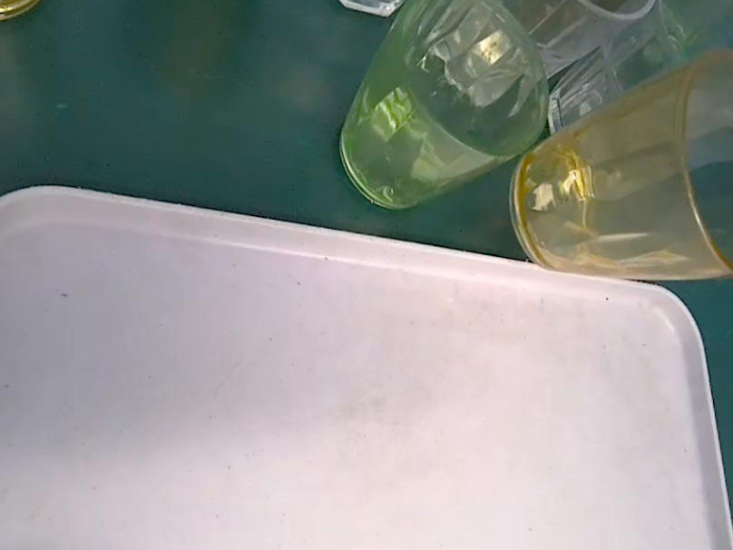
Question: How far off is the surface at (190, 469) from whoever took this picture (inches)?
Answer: approximately 9 inches

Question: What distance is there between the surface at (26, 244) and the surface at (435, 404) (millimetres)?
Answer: approximately 180 millimetres

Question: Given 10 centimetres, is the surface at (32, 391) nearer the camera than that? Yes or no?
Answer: no

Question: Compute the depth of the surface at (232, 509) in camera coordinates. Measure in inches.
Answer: approximately 9 inches

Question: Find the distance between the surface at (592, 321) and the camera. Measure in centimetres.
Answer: approximately 34 centimetres

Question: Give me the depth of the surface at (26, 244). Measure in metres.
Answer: approximately 0.22 metres

